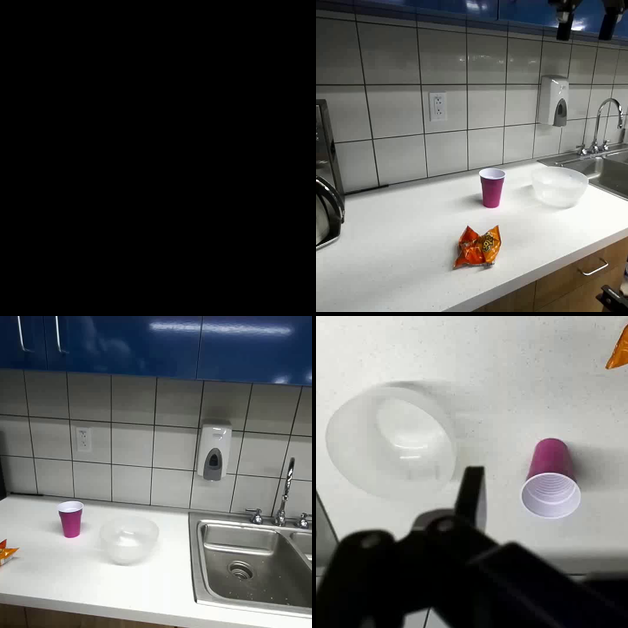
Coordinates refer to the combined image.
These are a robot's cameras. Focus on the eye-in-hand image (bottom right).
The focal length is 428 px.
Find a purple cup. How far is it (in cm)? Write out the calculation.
Position in the image: (551, 458)
Endpoints: (550, 438), (550, 518)
Apparent size = 518 - 438 = 80 px
Actual size ≈ 13.2 cm
Depth = focal length · actual size / apparent size = 428 · 13.2 / 80 = 70.6 cm
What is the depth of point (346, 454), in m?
0.712
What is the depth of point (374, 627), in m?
0.092
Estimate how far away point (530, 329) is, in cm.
62.0
